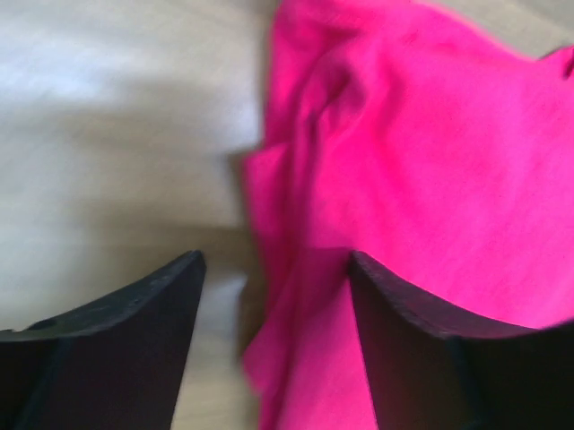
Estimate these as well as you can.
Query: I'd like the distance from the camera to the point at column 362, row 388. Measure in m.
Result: ~0.163 m
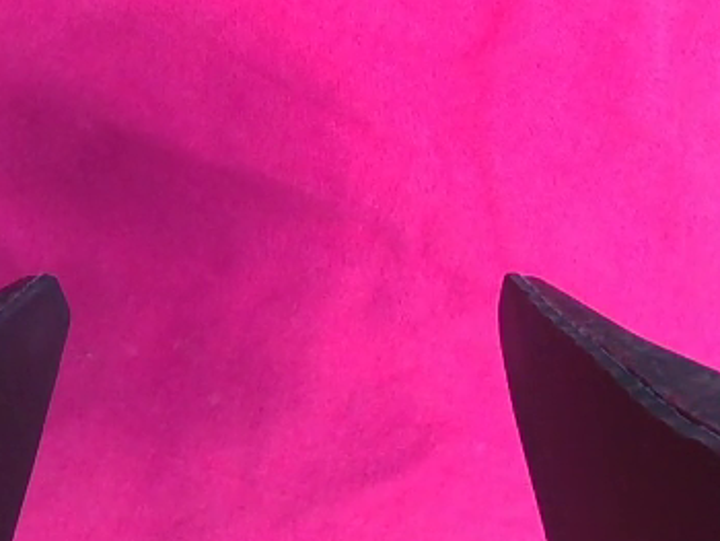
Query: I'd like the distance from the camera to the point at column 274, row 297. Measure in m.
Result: ~0.194 m
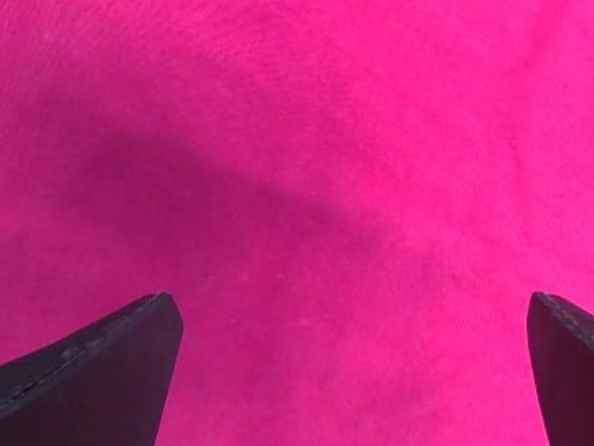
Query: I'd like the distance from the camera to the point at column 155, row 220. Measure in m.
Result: ~0.181 m
